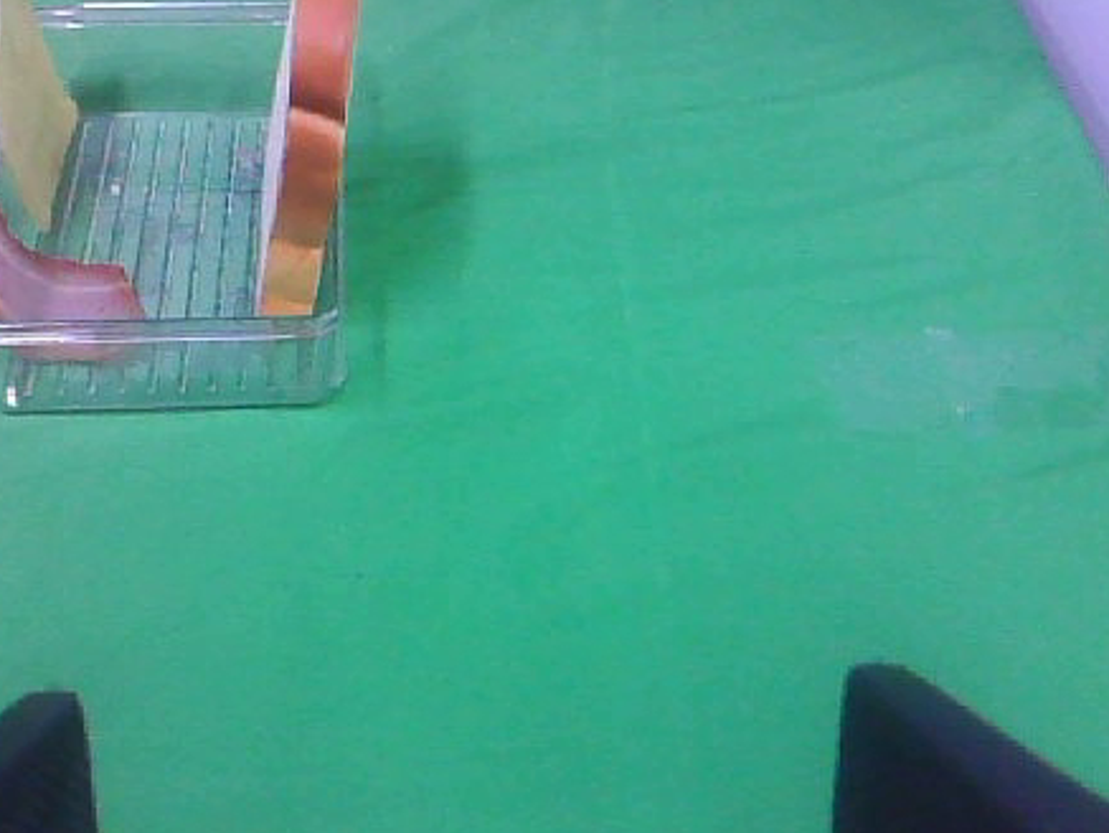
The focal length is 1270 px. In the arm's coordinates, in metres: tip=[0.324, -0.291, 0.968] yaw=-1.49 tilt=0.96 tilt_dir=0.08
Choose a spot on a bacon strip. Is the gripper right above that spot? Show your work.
Bacon strip: at (24, 285)
Spot straight below the gripper: below the picture
Offset right in the picture ≈ -0.148 m
Offset up in the picture ≈ 0.269 m
Picture right, in the arm's axes = (cos(yaw), sin(yaw)) = (cos(-1.49), sin(-1.49)) = (0.081, -0.997)
Picture up, in the arm's axes = (-sin(yaw), cos(yaw)) = (0.997, 0.081)
Move = offset right × picture right + offset up × picture up = -0.148 × (0.081, -0.997) + 0.269 × (0.997, 0.081) = (0.256, 0.169) m
Target = tip + move = (0.324, -0.291) + (0.256, 0.169) = (0.580, -0.122) m
Length of the move = √(0.256² + 0.169²) = 0.307 m
Lined up (within 0.02 m)? 0.307 ≥ 0.02, so no
